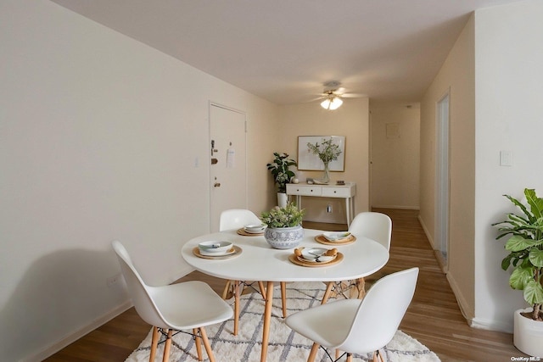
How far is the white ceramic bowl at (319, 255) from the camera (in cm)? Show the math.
Edges: (301, 253), (336, 255)
Physical span ≈ 18.4 cm
Apparent span = sqrt((336 - 301)^2 + (255 - 253)^2) = 35 px
Focal length ≈ 320 px
Distance from the camera = focal length * physical span / apparent span = 320 * 18.4 / 35 = 168.2 cm
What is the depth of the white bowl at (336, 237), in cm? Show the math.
Edges: (322, 235), (351, 235)
Physical span ≈ 18.4 cm
Apparent span = 351 - 322 = 29 px
Distance from the camera = focal length * physical span / apparent span = 320 * 18.4 / 29 = 203.0 cm
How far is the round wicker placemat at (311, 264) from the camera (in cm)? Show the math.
Edges: (289, 261), (343, 259)
Physical span ≈ 26.7 cm
Apparent span = sqrt((343 - 289)^2 + (261 - 259)^2) = 54 px
Distance from the camera = focal length * physical span / apparent span = 320 * 26.7 / 54 = 158.2 cm
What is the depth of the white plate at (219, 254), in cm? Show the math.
Edges: (198, 253), (235, 251)
Physical span ≈ 20.3 cm
Apparent span = sqrt((235 - 198)^2 + (253 - 251)^2) = 37 px
Distance from the camera = focal length * physical span / apparent span = 320 * 20.3 / 37 = 175.6 cm
